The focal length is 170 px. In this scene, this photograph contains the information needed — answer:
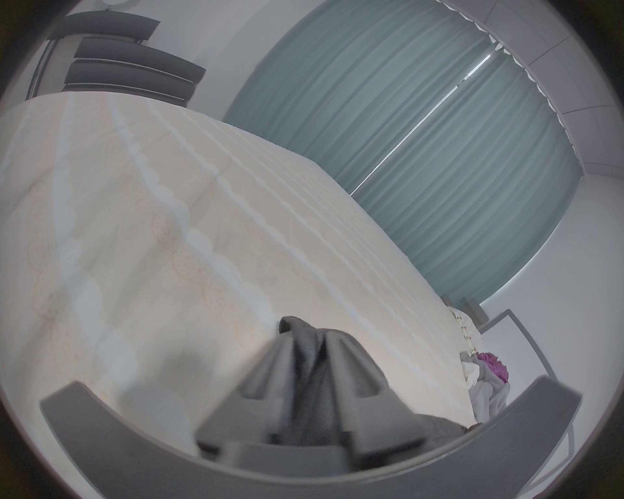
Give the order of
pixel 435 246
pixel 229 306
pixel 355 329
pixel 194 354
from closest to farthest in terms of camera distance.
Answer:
pixel 194 354 → pixel 229 306 → pixel 355 329 → pixel 435 246

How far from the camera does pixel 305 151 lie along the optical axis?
1.363 metres

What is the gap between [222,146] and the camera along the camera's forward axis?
25.0cm

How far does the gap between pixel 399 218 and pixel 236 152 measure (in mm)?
1336

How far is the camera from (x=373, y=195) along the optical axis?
129.9 cm

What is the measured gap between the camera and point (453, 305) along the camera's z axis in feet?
4.485

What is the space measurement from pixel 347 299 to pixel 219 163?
0.801 feet

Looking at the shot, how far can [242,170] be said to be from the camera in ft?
0.765

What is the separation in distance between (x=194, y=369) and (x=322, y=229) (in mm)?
250

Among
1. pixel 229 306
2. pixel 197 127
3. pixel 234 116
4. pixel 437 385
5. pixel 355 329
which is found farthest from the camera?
pixel 234 116

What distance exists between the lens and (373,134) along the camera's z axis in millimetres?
1142

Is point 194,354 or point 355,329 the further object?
point 355,329

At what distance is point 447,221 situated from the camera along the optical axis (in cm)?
115.4

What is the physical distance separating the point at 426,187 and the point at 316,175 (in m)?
1.007

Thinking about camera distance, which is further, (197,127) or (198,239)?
(197,127)

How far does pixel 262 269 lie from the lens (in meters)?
0.132

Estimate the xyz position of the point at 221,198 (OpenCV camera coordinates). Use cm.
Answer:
(-9.2, -5.3, 15.6)

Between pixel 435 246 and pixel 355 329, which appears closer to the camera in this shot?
pixel 355 329

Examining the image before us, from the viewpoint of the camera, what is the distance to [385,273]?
0.374 metres

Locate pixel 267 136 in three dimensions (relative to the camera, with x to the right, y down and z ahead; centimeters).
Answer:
(-42.8, -109.6, 142.4)

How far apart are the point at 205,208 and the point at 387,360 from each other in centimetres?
23.7

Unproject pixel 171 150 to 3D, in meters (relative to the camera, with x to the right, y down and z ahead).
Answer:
(-0.165, -0.117, 0.145)

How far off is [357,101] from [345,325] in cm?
163.1
